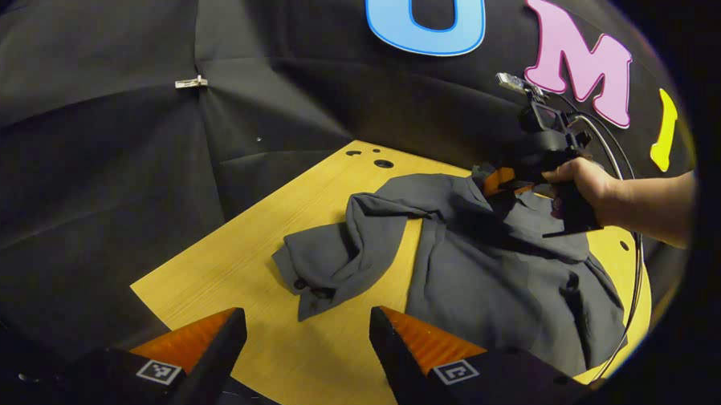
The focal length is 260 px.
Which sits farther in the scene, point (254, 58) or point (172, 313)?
point (254, 58)

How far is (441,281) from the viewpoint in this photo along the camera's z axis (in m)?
0.333

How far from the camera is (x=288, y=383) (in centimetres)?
17.9

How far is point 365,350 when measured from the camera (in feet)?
0.748

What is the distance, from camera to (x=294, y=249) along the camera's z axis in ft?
1.055

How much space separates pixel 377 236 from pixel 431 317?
0.169 metres

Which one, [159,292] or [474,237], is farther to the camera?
[474,237]

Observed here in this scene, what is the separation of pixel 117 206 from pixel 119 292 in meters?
0.316

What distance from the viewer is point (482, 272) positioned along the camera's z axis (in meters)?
0.357

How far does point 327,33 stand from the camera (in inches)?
21.79

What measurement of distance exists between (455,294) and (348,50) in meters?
0.672

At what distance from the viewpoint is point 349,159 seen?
2.295 ft

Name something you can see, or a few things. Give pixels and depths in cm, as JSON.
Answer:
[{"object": "yellow table", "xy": [245, 281], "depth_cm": 28.3}, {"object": "grey shirt", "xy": [502, 281], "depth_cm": 34.0}]

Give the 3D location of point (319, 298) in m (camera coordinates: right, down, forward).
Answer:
(-0.045, 0.129, 0.282)

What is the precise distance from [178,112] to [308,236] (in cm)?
54.2

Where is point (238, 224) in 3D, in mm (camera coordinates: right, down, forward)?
(-198, 41, 383)

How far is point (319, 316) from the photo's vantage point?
0.853ft

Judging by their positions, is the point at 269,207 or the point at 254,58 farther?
the point at 254,58
